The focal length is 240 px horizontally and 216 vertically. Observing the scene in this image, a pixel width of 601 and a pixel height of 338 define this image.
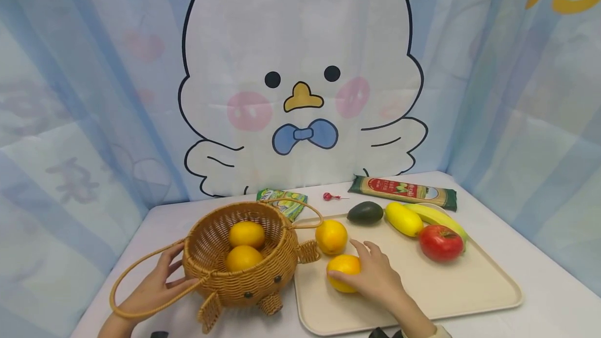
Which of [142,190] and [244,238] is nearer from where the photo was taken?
[244,238]

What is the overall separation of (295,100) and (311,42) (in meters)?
0.158

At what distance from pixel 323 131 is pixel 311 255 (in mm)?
393

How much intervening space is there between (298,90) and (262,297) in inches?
21.43

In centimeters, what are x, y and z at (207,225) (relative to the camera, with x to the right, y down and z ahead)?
(-21.5, 14.4, 53.7)

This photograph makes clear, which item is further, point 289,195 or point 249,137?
point 289,195

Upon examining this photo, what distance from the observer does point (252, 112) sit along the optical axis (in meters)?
0.606

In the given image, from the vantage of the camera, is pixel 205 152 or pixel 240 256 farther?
pixel 205 152

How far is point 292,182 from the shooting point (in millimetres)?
784

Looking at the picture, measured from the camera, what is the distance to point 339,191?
765mm

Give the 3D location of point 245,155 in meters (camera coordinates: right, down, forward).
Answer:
(-0.164, -0.046, 0.701)

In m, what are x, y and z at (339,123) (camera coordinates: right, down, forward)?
(0.112, -0.145, 0.686)

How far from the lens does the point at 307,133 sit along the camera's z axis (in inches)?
28.32

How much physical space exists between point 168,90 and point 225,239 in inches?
16.94

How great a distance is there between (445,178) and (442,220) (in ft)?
0.751

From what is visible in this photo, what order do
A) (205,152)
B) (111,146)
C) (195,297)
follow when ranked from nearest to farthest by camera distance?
1. (195,297)
2. (111,146)
3. (205,152)

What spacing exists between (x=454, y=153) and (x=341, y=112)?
1.440 feet

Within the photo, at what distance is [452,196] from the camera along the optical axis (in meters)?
0.684

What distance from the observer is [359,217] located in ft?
2.069

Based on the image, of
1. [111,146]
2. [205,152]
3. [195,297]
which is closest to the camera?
[195,297]

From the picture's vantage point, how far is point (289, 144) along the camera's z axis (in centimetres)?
71.1

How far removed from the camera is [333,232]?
0.540m

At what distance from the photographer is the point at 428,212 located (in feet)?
2.018
